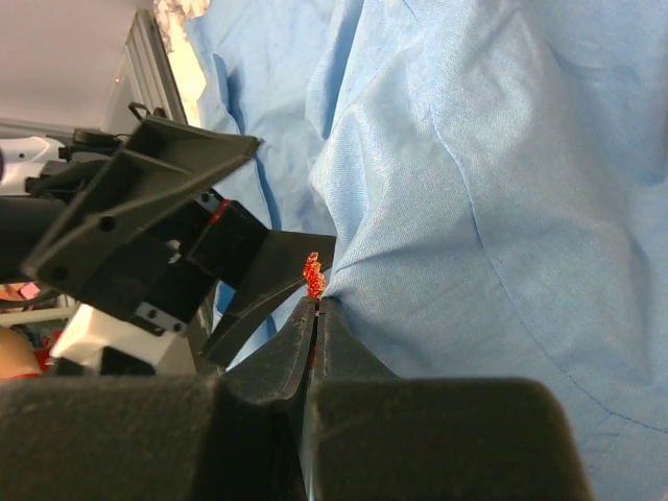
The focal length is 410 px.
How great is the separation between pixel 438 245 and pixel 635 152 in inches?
4.93

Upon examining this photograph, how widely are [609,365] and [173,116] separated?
58.6 centimetres

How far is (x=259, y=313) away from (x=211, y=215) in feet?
0.241

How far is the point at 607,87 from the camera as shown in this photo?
0.204 metres

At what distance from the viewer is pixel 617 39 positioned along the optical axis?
0.656 feet

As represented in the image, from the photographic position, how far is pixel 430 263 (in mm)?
157

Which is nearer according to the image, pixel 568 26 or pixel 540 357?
pixel 540 357

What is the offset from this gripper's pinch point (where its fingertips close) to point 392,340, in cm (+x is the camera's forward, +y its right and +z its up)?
(0.3, 2.7, -1.3)

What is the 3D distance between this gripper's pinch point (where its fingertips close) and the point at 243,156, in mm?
84

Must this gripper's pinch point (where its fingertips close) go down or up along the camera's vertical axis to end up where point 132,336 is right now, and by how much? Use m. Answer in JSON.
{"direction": "down", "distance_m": 0.031}

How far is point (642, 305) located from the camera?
0.626ft

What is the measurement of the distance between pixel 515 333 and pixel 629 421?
0.247 ft

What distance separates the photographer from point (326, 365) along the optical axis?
0.085 meters

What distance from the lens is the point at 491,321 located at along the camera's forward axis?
172 millimetres

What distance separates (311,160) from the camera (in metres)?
0.356

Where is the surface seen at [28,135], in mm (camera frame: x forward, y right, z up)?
(748, -569, 217)

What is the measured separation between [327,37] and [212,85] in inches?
6.66

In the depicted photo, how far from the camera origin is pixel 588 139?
0.660 ft

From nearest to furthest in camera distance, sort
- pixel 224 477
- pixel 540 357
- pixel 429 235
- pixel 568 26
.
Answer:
pixel 224 477 → pixel 429 235 → pixel 540 357 → pixel 568 26

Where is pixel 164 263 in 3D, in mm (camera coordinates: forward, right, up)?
(234, -99, -6)

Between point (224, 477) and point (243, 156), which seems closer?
point (224, 477)

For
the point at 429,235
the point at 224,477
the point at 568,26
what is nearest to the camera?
the point at 224,477

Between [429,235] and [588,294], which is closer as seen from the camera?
[429,235]

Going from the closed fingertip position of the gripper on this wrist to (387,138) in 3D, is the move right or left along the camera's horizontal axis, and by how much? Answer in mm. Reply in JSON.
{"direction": "right", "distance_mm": 25}

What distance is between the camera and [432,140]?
160mm

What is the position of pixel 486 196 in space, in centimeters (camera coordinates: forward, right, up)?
(16.0, 5.9, 2.2)

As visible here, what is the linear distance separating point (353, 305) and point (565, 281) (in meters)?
0.103
